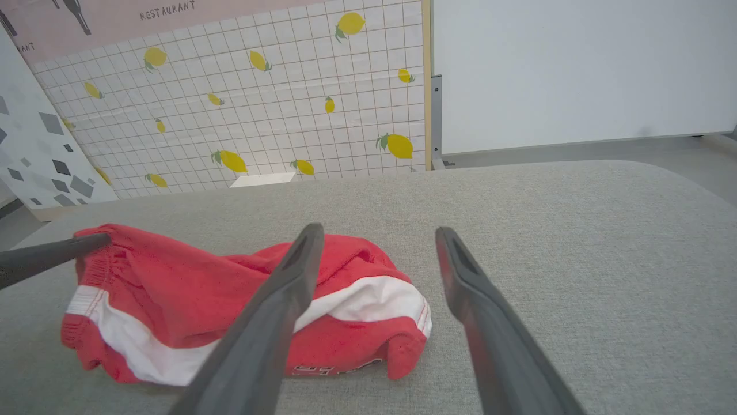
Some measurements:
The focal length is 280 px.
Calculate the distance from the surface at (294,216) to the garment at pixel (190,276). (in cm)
About 16.3 cm apart.
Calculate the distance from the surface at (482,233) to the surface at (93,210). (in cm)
About 65.4 cm apart.
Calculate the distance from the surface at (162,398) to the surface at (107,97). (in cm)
About 112.2 cm apart.
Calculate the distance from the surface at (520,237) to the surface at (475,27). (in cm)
About 83.2 cm apart.
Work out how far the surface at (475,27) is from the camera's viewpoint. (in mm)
It's 852 mm away.
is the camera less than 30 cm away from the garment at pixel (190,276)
yes
